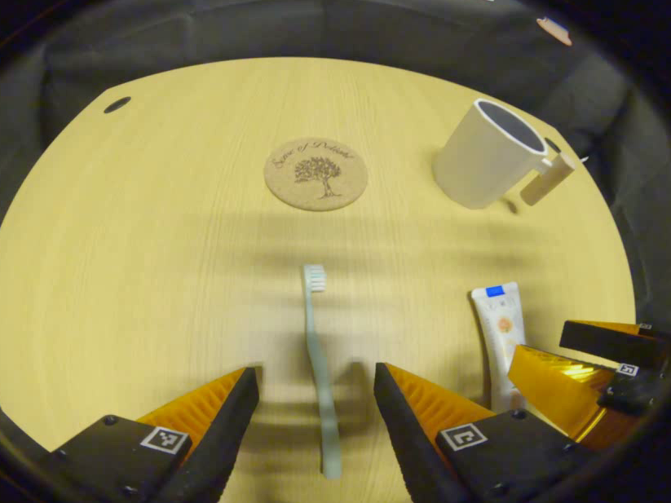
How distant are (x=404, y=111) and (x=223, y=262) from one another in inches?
12.15

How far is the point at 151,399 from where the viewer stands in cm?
11.9

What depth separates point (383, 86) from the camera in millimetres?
320

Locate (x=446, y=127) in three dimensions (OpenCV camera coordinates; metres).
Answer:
(0.154, -0.192, 0.291)

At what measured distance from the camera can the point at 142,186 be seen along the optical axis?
0.187 meters

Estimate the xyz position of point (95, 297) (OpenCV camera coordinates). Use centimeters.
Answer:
(-19.6, 4.0, 14.0)

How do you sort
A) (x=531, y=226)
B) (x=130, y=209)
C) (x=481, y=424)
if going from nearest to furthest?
(x=481, y=424), (x=130, y=209), (x=531, y=226)

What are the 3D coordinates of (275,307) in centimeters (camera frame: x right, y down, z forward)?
(-4.0, 4.3, 16.6)

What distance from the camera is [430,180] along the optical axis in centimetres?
23.9

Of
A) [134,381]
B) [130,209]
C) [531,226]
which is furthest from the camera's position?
[531,226]

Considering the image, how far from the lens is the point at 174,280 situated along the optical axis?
0.525ft

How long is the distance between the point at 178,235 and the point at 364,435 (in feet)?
0.724

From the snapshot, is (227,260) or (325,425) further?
(227,260)

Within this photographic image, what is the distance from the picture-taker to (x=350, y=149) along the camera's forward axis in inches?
9.24

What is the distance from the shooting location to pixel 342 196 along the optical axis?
208 mm

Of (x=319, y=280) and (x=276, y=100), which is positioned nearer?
(x=319, y=280)

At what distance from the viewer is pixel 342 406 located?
0.475ft

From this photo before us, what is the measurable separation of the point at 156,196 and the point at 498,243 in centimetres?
32.9

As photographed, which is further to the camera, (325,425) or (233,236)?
(233,236)

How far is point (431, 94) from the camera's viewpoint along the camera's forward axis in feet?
1.101

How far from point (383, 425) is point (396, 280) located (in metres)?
0.124

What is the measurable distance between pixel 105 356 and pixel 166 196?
0.541ft

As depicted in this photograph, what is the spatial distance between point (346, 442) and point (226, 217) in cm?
21.2
